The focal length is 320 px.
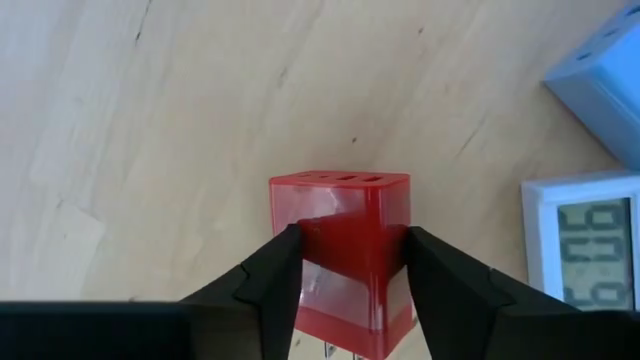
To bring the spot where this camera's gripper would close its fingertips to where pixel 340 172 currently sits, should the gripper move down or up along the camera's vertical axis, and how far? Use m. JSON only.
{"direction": "up", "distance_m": 0.023}

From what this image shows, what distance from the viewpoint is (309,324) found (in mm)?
107

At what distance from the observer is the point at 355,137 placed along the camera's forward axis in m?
0.128

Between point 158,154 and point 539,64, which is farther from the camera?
point 158,154

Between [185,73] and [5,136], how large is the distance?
9.7 centimetres

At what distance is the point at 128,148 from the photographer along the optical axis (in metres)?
0.143

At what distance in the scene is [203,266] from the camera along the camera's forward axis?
0.148 m

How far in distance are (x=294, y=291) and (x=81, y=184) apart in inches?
4.93

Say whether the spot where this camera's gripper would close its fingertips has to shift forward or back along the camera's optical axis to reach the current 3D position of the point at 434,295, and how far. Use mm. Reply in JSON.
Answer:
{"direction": "back", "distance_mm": 29}

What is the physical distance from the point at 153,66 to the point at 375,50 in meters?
0.092

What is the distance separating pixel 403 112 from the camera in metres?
0.124

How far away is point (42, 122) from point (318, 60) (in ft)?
0.427

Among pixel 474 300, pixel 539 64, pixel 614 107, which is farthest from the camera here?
pixel 539 64

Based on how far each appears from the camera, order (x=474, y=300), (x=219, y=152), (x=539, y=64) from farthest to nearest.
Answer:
(x=219, y=152) → (x=539, y=64) → (x=474, y=300)

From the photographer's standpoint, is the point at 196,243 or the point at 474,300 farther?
the point at 196,243

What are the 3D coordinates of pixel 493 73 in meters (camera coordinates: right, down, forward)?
(0.062, -0.040, 0.117)

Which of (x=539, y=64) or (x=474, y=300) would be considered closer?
(x=474, y=300)

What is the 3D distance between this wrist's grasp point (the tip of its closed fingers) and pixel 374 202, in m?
0.024

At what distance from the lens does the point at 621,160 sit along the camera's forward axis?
0.363ft

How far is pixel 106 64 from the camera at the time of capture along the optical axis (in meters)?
0.137

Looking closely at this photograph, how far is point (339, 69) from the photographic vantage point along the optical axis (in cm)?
12.4

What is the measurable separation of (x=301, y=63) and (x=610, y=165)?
0.120m

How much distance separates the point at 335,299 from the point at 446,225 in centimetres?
5.7

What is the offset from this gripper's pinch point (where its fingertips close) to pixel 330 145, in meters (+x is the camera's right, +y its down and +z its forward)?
(-0.007, -0.034, 0.020)

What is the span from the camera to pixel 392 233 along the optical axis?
95 millimetres

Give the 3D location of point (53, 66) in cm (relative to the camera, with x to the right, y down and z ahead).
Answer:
(-11.9, -5.1, 14.1)

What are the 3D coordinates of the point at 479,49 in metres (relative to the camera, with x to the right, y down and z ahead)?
(0.057, -0.048, 0.116)
